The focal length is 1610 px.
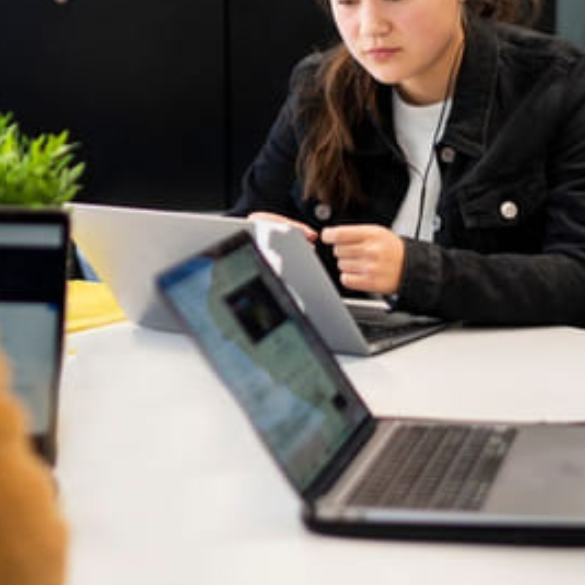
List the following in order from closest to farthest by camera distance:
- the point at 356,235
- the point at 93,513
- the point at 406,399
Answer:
the point at 93,513, the point at 406,399, the point at 356,235

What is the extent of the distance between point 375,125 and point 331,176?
0.09 metres

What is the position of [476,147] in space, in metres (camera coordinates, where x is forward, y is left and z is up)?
(2.09, -0.24, 0.19)

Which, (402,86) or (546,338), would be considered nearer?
(546,338)

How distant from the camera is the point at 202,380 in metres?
1.62

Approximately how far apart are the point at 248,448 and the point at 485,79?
0.88 meters

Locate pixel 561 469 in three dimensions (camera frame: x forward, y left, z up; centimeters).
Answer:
(129, -21, -14)

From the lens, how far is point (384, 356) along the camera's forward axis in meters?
1.73

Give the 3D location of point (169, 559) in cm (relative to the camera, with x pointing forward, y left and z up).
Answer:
(115, 9, -19)

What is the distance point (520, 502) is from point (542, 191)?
3.06 ft

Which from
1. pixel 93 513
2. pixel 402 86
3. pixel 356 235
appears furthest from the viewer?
pixel 402 86

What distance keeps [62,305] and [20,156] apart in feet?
0.70

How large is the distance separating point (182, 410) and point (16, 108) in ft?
7.38

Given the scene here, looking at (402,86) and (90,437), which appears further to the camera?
(402,86)

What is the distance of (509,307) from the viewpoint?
1.87m

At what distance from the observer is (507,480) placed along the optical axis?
1.27 m

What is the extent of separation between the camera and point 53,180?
4.74 ft

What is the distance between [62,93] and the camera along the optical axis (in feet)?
11.9

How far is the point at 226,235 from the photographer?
145 centimetres

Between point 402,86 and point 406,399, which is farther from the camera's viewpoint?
point 402,86

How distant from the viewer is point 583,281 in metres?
1.93

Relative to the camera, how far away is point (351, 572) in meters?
1.13

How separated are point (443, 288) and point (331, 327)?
8.7 inches
